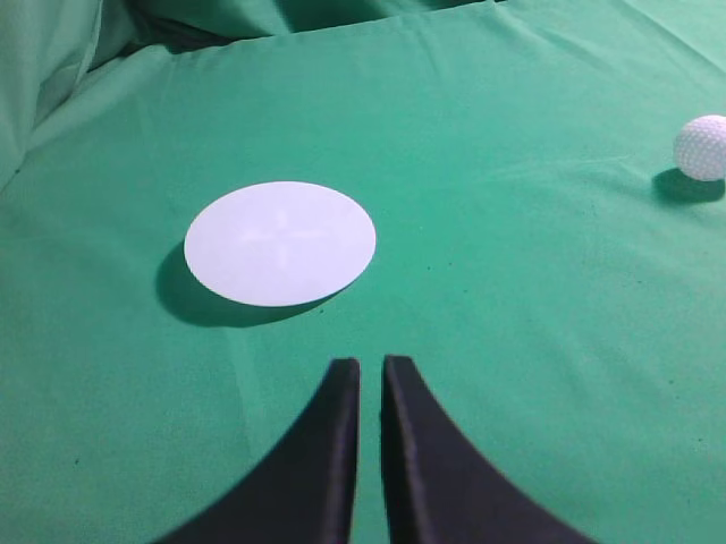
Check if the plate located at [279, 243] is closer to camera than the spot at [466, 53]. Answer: Yes.
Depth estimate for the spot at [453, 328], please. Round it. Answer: 29 centimeters.
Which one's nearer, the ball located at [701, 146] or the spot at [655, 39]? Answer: The ball located at [701, 146].
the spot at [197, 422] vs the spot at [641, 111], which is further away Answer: The spot at [641, 111].
